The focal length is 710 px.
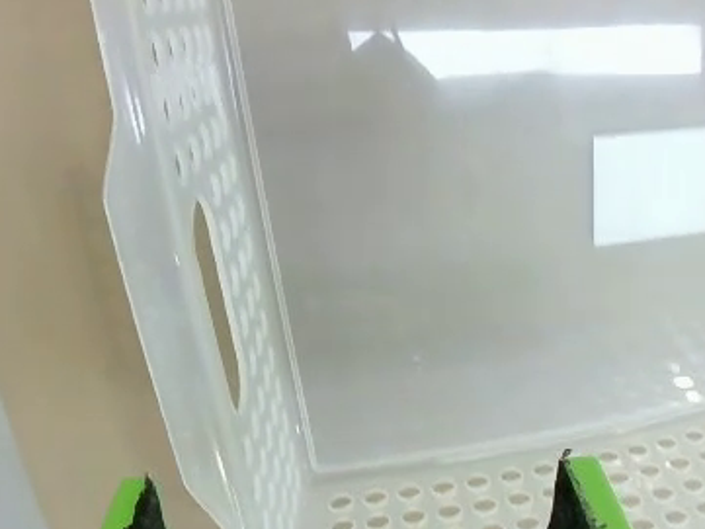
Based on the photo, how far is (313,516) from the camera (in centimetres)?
22.9

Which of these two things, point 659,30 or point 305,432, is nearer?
point 659,30

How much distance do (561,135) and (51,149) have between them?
0.502 feet

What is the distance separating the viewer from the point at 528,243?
21.7 cm

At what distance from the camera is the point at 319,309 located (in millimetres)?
221

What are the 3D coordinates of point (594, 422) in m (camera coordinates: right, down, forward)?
(0.088, 0.057, 0.244)

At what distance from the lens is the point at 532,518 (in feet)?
0.709

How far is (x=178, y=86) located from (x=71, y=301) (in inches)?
3.96

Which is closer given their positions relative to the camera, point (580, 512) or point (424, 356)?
point (580, 512)

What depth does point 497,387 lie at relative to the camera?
0.236 m

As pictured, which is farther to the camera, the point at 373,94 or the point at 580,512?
the point at 373,94

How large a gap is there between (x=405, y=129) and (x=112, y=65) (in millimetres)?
100

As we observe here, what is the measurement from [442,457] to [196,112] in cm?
15.2

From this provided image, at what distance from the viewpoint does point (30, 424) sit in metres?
0.232

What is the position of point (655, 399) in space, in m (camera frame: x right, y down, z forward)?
(0.112, 0.049, 0.242)

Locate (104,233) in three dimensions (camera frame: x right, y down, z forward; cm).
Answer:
(-7.6, -1.0, 20.8)

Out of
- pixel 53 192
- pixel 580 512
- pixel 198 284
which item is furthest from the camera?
pixel 53 192

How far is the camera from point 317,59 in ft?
0.635

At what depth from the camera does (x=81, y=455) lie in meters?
0.238

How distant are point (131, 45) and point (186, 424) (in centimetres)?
8.1

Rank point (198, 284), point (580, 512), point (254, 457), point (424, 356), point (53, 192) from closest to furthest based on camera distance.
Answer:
point (580, 512), point (198, 284), point (254, 457), point (53, 192), point (424, 356)

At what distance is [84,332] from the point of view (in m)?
0.220

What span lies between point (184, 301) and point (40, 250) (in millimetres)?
92
